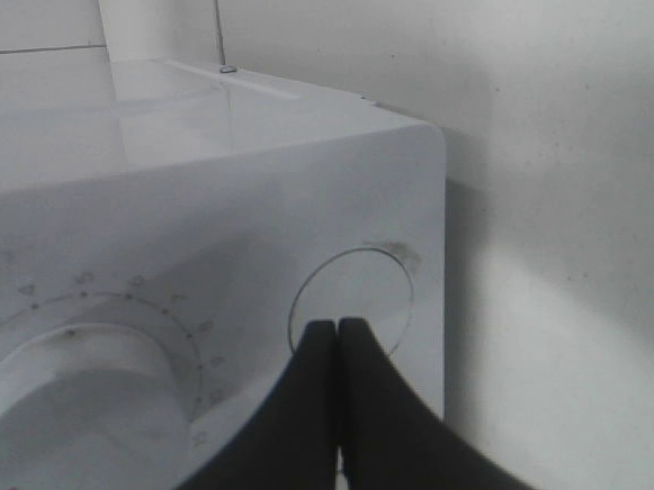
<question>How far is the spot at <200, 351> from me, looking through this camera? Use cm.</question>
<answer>12 cm.</answer>
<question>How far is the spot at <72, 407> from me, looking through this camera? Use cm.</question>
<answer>10 cm.</answer>
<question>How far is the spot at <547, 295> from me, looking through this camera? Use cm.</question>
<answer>14 cm.</answer>
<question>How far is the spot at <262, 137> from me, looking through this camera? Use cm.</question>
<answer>13 cm.</answer>
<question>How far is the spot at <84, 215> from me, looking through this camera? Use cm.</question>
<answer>11 cm.</answer>
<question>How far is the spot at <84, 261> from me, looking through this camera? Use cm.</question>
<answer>11 cm.</answer>
